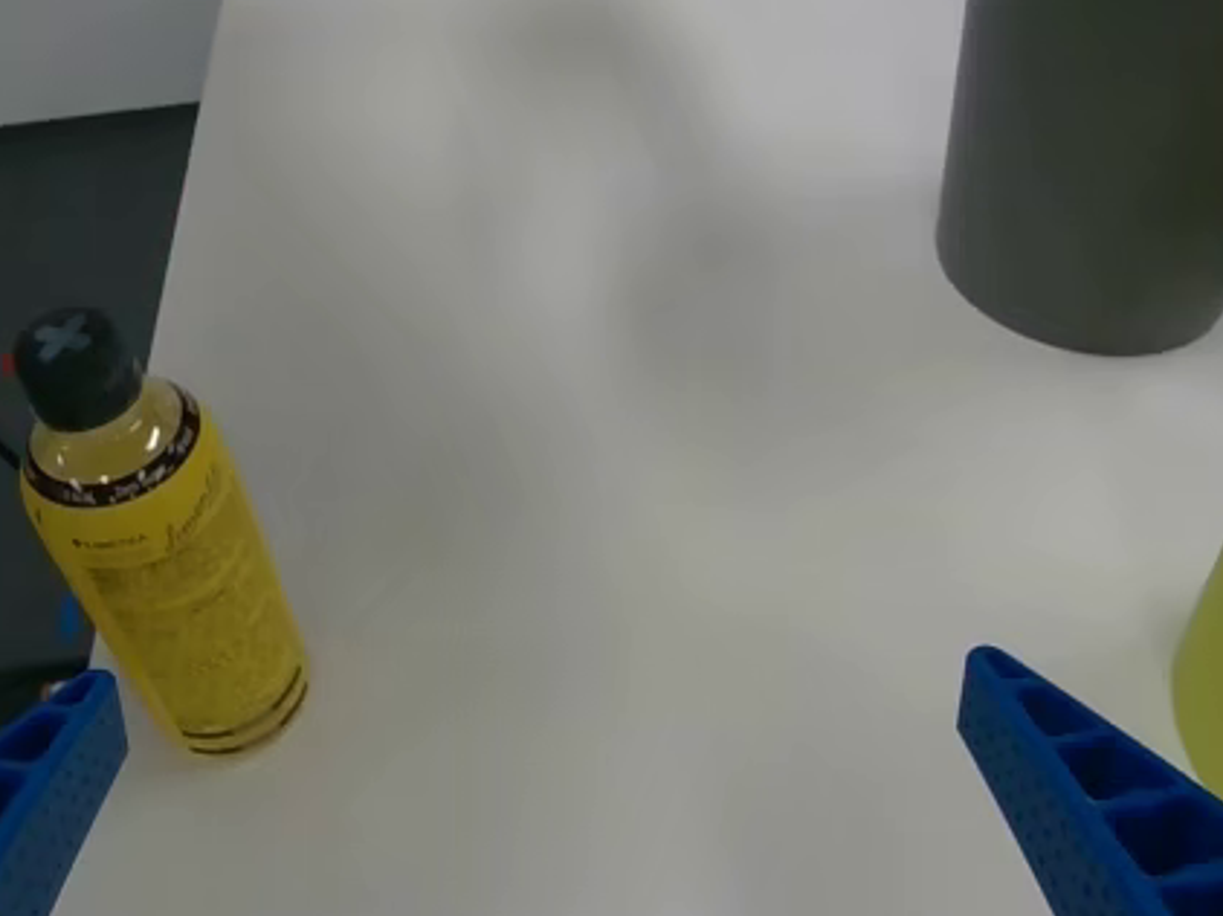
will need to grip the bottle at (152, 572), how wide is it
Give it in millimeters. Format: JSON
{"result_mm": 61}
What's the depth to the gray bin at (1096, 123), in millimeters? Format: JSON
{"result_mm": 486}
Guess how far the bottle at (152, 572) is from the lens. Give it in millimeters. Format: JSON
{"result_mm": 356}
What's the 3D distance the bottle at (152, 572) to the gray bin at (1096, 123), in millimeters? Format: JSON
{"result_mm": 418}
